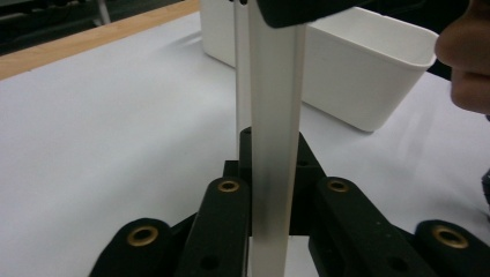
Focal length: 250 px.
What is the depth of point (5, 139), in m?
0.237
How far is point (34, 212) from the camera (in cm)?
19.4
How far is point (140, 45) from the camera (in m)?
0.374
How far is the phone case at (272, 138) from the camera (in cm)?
6.5
